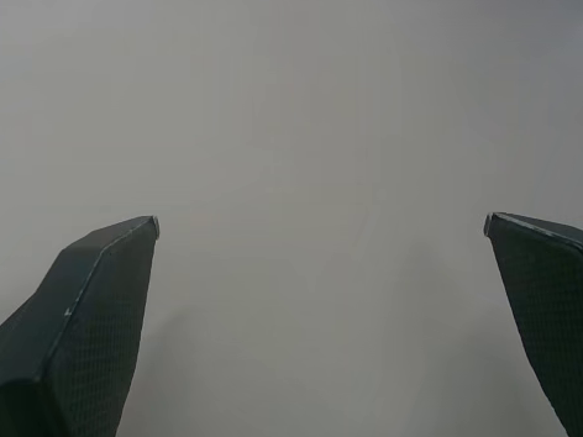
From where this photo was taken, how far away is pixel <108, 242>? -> 3.0 inches
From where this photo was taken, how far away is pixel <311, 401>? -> 4.1 inches
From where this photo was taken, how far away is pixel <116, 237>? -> 3.1 inches
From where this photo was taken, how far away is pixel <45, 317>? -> 2.4 inches
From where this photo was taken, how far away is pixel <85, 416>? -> 2.5 inches
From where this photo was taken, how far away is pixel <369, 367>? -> 4.3 inches
